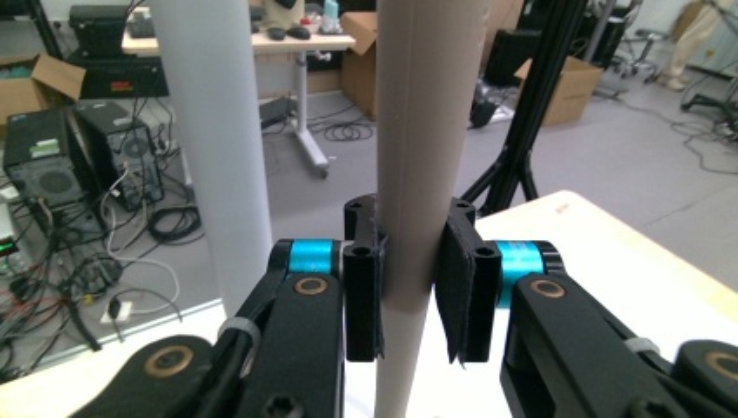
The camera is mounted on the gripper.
Input: Could you estimate how far the point at column 717, row 39 is from the camera (feet)? Leave out the unit.
Output: 12.2
Input: Please report the distance between the lens and the point at column 122, row 305. I need it in feet. Leave out the unit.
Output: 4.0
Input: hey which is further back, the point at column 373, row 234 or the point at column 58, row 131
Output: point at column 58, row 131
Input: Compute the depth of the point at column 322, row 87 in camera coordinates. I need it in feet. Leave out the unit.
Output: 8.8
Input: Can you tell how far the point at column 296, row 194 is from the camera (feet)? Leave out the unit.
Output: 5.6
Input: Give me the range from the camera to the point at column 674, row 321. I need it in feet. Leave out the unit.
Output: 1.6
Input: How far is the point at column 296, row 194 located from the point at column 674, row 321 (feet)? Leave out the unit.
Output: 4.7
